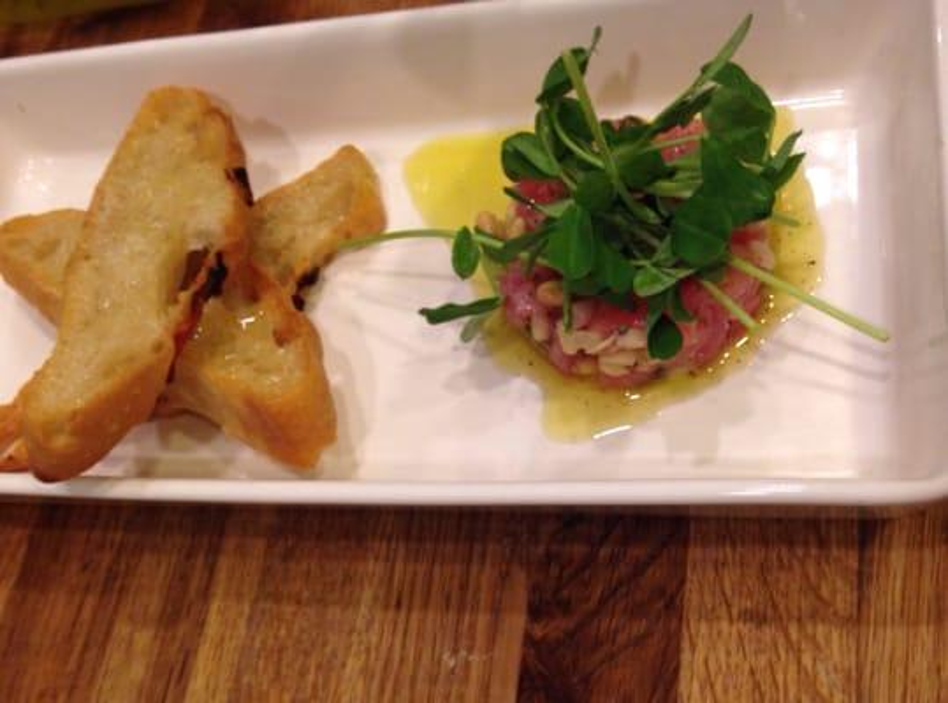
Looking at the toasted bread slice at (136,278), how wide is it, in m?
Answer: 0.029 m
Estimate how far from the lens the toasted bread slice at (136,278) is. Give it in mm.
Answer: 349 mm
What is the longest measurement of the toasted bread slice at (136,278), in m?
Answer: 0.093 m
